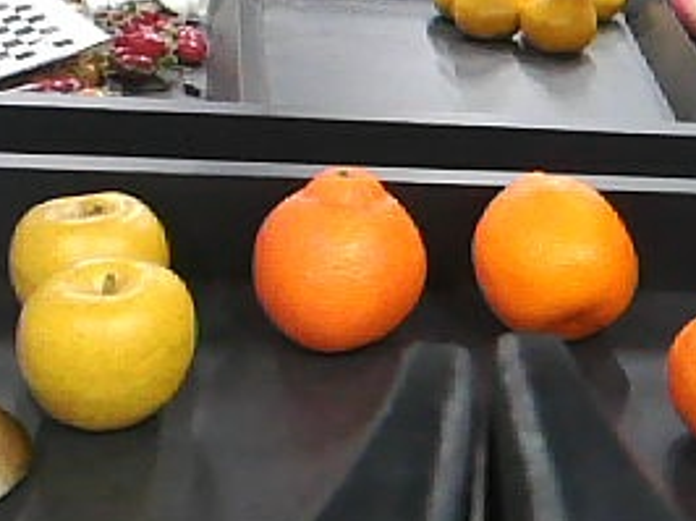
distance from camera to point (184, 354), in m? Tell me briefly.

The distance between the lens and point (184, 354) is 0.633 m.

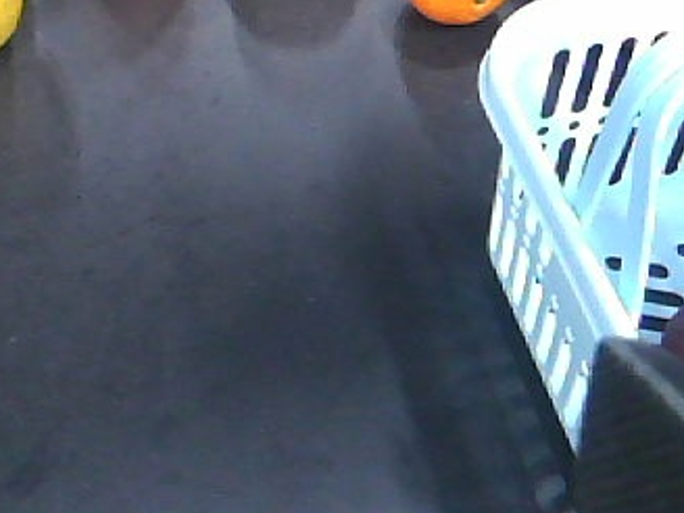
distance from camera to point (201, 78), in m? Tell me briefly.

The distance between the lens and point (201, 78) is 0.620 m.

